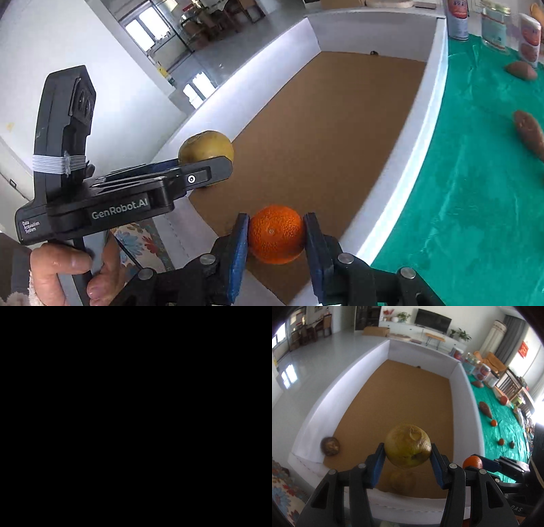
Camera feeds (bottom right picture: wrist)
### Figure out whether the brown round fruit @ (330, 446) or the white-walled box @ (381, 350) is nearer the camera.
The brown round fruit

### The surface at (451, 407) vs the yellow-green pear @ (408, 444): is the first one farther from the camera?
Yes

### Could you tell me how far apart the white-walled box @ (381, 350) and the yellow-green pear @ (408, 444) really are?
12.9in

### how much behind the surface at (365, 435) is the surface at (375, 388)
3.0in

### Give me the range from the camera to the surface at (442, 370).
15.2in

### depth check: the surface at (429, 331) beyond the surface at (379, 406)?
Yes

